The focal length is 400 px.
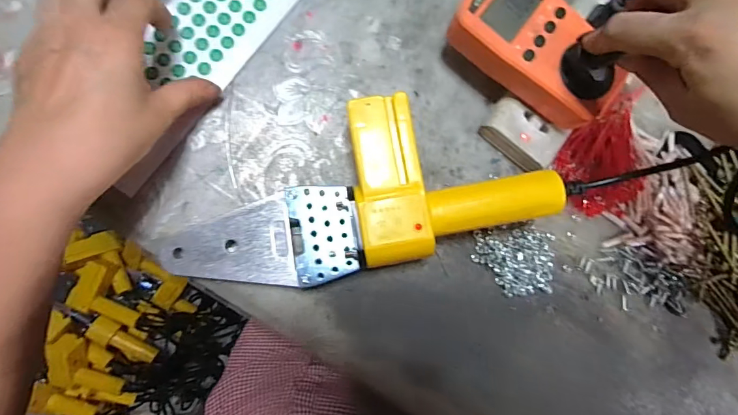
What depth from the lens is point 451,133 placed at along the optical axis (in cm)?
33.7

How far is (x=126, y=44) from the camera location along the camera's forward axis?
22.3cm

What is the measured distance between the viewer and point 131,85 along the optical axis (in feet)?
0.740

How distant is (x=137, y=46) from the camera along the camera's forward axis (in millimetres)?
231

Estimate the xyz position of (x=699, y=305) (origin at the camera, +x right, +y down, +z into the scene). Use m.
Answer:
(0.301, 0.089, 0.368)

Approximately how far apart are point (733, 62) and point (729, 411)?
0.358m

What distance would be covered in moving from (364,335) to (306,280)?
7.0 cm

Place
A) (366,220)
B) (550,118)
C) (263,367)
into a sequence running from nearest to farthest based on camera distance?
(366,220)
(550,118)
(263,367)

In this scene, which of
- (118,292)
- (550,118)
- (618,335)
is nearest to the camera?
(550,118)

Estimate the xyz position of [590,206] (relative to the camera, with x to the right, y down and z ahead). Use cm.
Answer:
(19.1, -0.1, 35.0)

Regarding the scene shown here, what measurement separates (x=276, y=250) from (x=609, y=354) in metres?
0.299

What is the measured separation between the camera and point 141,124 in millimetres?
232

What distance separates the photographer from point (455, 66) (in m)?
0.338

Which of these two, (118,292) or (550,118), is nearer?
(550,118)

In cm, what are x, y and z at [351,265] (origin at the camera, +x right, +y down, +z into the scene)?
(-1.2, 4.1, 28.4)

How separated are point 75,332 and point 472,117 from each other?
90.1 centimetres

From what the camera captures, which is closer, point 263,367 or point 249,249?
point 249,249

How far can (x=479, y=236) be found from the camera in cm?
33.3

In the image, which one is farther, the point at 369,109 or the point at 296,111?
the point at 296,111

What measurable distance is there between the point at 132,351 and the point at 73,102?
2.721 ft

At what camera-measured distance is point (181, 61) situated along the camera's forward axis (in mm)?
298

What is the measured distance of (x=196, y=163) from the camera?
30.1 centimetres

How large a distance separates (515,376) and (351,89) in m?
0.271
